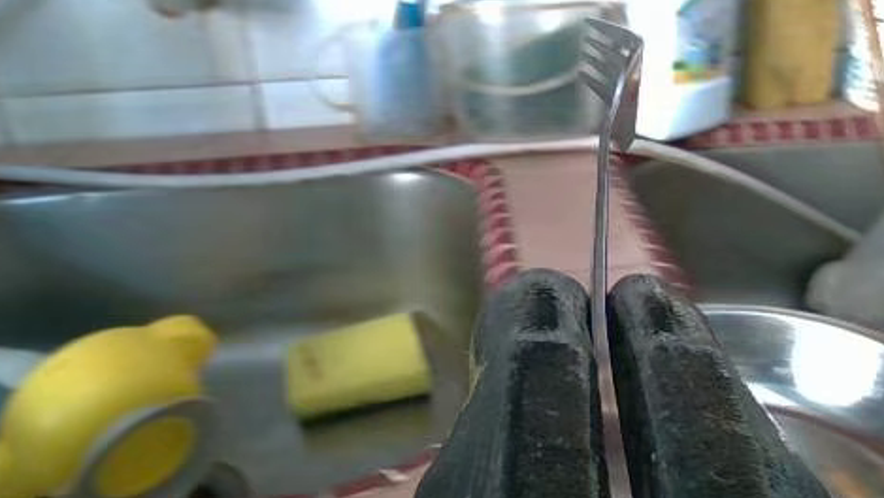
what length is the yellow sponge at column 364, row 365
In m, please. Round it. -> ~0.09 metres
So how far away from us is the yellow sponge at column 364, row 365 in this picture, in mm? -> ~530 millimetres
